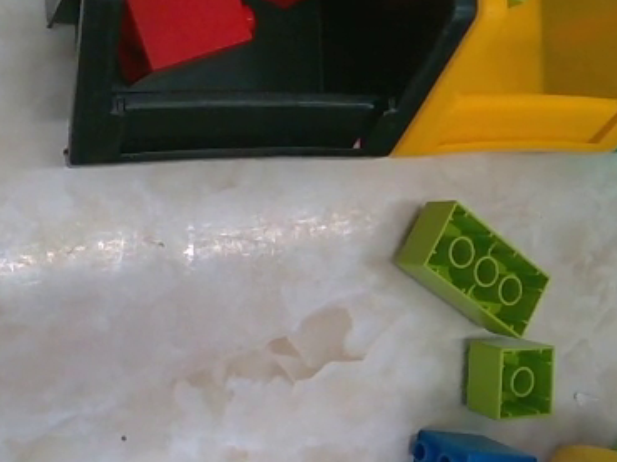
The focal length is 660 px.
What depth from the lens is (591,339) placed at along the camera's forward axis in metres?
0.36

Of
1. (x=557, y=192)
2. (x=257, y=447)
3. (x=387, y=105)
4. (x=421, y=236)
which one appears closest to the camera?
(x=387, y=105)

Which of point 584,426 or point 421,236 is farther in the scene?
point 584,426

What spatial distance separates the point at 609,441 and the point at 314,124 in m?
0.25

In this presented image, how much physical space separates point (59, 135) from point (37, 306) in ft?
0.20

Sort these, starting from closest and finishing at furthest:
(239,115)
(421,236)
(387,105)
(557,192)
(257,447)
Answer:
1. (239,115)
2. (387,105)
3. (257,447)
4. (421,236)
5. (557,192)

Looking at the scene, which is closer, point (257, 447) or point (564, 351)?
point (257, 447)

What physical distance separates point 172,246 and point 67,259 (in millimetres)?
40

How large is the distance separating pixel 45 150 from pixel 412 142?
0.440ft

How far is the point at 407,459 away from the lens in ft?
0.99

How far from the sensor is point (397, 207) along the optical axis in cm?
29.7

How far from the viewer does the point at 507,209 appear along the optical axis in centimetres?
32.8

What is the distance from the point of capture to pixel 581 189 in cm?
35.2

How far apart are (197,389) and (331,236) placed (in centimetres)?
8.4

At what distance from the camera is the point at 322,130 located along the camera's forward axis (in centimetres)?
23.3

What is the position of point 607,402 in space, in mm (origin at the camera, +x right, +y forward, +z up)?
(154, 365, -90)

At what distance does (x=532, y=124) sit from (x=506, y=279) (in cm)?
6.7

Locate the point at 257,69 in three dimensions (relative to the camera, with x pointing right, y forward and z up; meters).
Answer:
(-0.020, 0.259, 0.064)

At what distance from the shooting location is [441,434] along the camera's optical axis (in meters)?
0.30

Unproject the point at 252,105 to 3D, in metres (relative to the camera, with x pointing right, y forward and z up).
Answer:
(-0.018, 0.212, 0.040)

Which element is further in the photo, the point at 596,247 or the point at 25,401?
the point at 596,247

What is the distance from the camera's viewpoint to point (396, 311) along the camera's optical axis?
0.30m

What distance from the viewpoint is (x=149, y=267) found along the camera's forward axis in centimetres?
24.2
